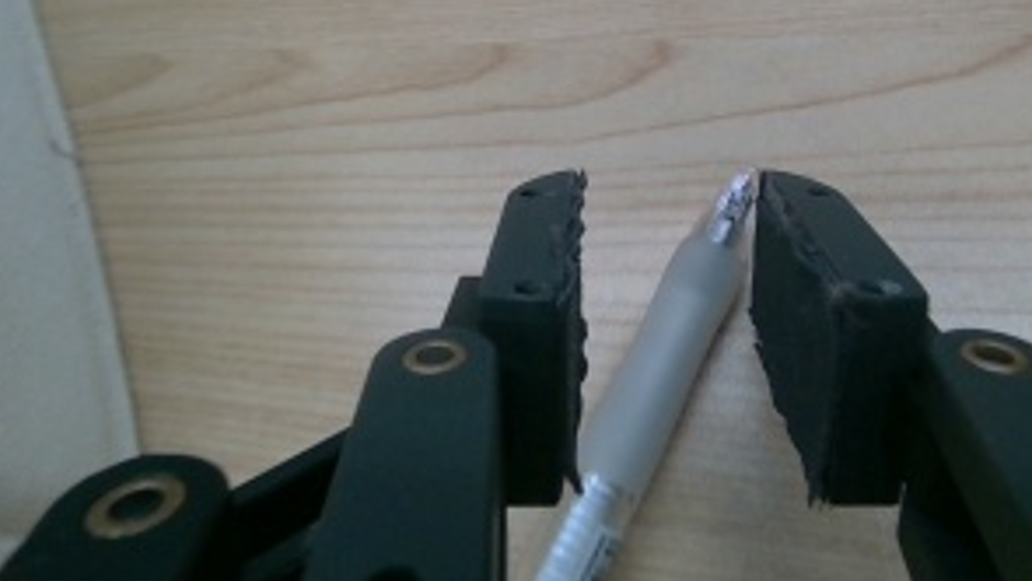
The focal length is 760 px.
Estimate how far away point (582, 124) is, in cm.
14.5
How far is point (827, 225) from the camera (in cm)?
8.6
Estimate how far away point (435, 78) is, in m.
0.157
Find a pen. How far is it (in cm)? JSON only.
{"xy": [627, 432], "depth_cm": 11.2}
